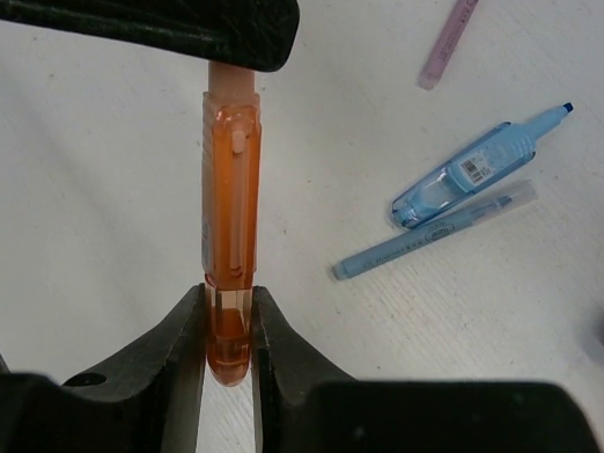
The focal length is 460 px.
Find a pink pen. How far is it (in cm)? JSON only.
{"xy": [465, 4], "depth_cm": 27.0}
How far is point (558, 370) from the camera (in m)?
0.244
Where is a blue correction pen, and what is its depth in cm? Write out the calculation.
Position in the image: (505, 148)
Edge pixels: (394, 220), (572, 105)
Apparent span = sqrt((572 - 394)**2 + (220 - 105)**2) = 212 px
Actual span ~ 11.9 cm
Depth = focal length * actual span / apparent span = 460 * 11.9 / 212 = 25.8 cm
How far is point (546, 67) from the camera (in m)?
0.266
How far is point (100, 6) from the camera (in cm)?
7.5
